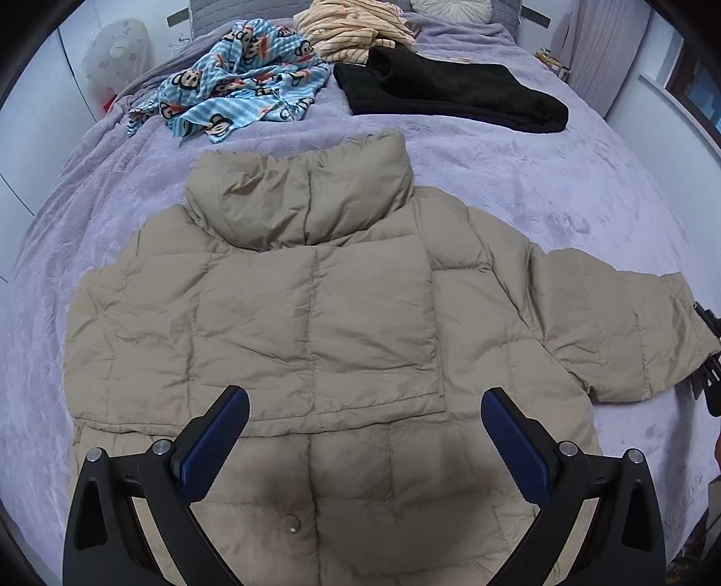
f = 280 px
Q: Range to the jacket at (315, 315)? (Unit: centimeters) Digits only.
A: 20.1
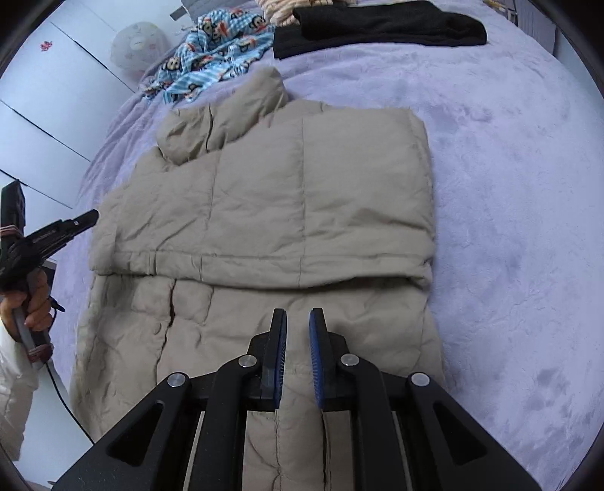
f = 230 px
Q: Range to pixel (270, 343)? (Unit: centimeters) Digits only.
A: 9.0
